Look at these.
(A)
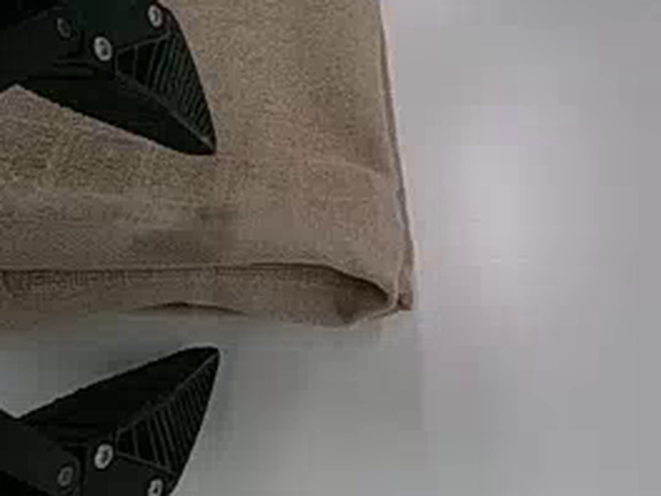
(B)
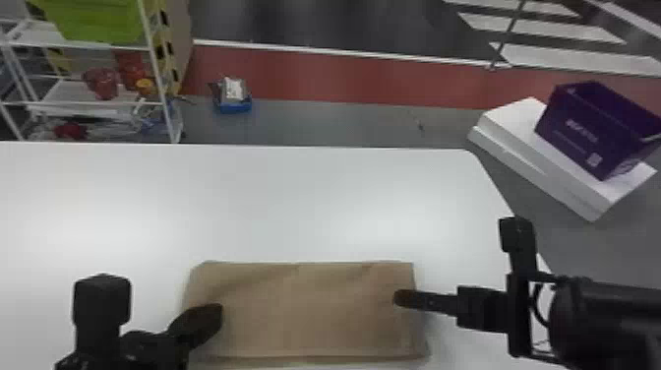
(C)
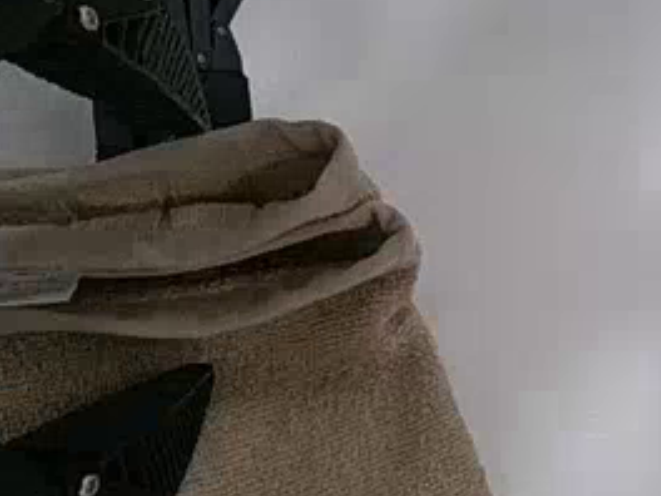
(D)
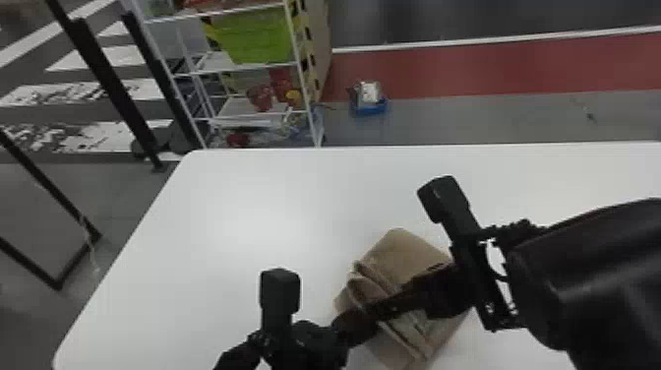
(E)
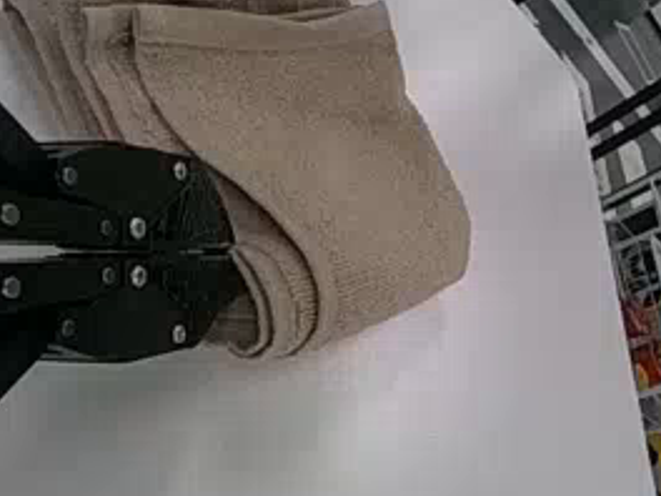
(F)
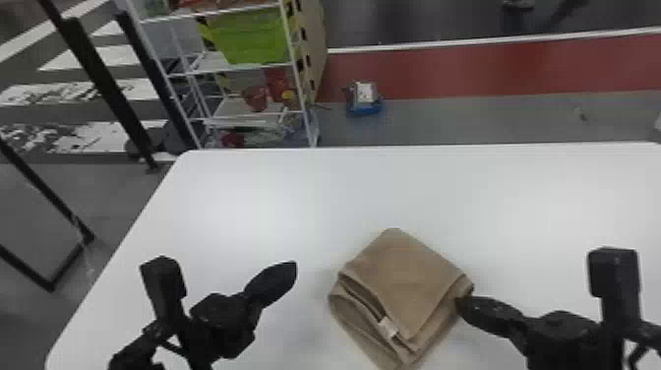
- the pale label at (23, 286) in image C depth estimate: 195 mm
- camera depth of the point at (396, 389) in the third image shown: 218 mm
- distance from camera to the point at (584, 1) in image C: 434 mm
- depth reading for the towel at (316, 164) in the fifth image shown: 263 mm
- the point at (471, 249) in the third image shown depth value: 291 mm
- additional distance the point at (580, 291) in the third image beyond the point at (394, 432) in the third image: 95 mm
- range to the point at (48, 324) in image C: 196 mm
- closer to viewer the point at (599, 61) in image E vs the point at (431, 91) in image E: the point at (431, 91) in image E
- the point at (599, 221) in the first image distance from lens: 307 mm
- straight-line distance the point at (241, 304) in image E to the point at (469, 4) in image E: 556 mm
